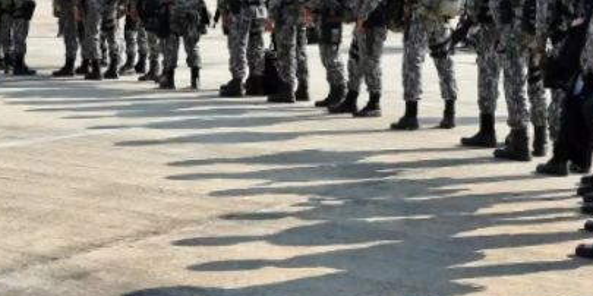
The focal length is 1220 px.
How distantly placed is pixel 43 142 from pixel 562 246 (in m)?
4.80

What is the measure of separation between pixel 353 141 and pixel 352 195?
2.39 metres

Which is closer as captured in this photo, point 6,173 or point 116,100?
point 6,173

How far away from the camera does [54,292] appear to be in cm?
609

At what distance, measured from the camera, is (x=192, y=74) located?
1459 centimetres

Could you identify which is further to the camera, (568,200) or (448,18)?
(448,18)

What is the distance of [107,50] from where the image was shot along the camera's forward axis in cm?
1543

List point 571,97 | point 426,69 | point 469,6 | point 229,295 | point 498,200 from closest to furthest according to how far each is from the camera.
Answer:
point 229,295, point 571,97, point 498,200, point 469,6, point 426,69

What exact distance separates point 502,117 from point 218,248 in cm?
674

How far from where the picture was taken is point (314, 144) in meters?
10.7

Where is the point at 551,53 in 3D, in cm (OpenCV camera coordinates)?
(189, -70, 909)

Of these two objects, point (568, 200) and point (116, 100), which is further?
point (116, 100)

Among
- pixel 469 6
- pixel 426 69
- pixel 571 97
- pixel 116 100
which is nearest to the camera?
pixel 571 97

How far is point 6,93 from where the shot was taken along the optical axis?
44.1 feet

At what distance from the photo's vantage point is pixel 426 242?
7352 mm

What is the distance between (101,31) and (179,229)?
27.3 ft

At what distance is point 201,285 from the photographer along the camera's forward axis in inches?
248

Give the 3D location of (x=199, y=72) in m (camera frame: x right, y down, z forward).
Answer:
(-1.27, -0.99, 15.98)

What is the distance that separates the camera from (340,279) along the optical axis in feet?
21.3

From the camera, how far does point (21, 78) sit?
15003 mm

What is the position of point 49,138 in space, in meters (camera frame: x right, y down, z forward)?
(-2.16, -0.08, 10.57)

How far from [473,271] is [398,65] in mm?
11508

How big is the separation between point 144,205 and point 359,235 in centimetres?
153
